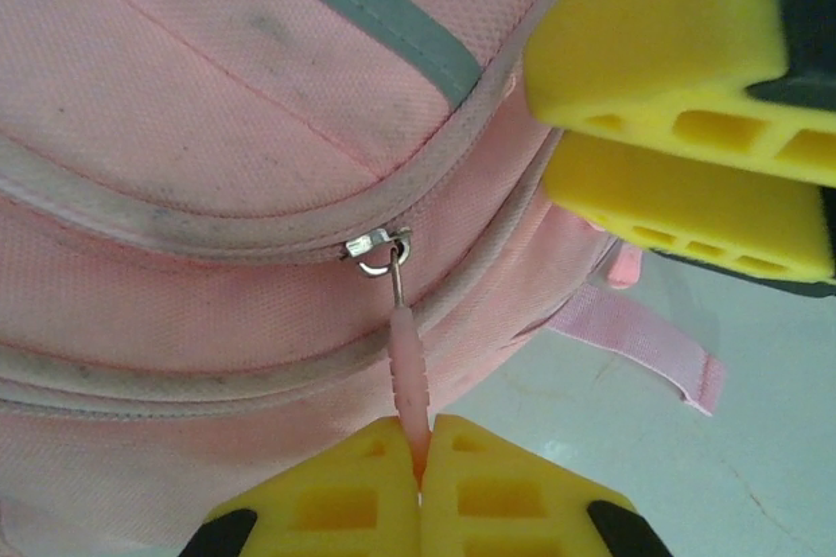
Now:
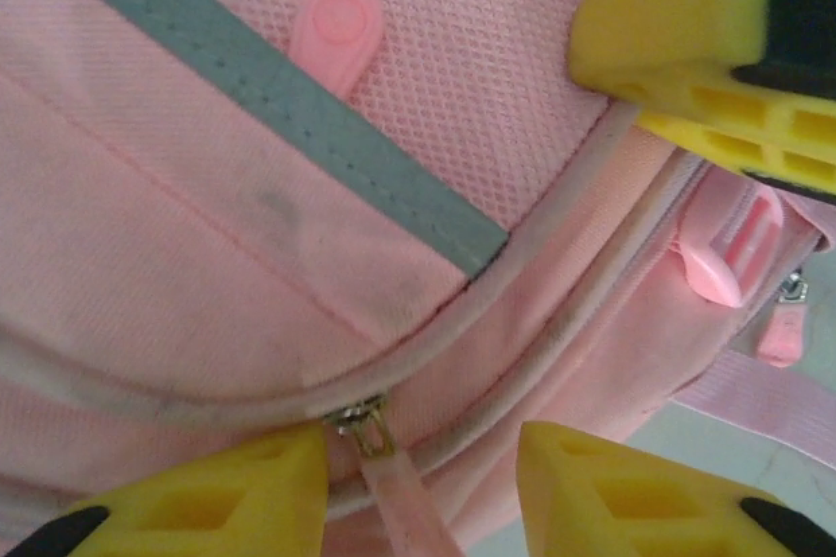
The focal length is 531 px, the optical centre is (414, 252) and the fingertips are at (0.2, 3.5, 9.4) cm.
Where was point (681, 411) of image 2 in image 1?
[550, 330]
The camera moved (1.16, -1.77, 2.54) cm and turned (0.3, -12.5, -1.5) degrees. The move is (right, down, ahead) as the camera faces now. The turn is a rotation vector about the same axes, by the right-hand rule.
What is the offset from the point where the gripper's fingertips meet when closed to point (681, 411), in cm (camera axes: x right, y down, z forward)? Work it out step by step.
In image 1: (550, 330)
Lens distortion: small
Corrected for the turn = (550, 330) rotated by (-0.3, 12.5, 1.5) degrees = (681, 345)
Parallax in y = 345 - 411 = -66 px
Pixels from centre = 345 - 252 = 93 px
Depth = (focal length · move down - pixels from centre · move ahead) / parallax = (531 · (-1.77) - 93 · 2.54) / (-66) = (-939.87 - 236.22) / (-66) = -1176.09 / (-66) = 17.8 cm
Right of the camera = (x - centre x) · depth / focal length = (681 - 414) · 17.8 / 531 = 9.0 cm
Down from the camera = (y - centre y) · depth / focal length = (411 - 252) · 17.8 / 531 = 5.3 cm
From the fingertips = (right, down, depth) - fingertips = (9.0, 5.3, 17.8) - (0.2, 3.5, 9.4) = (8.8, 1.8, 8.4) cm
Between the fingers? no
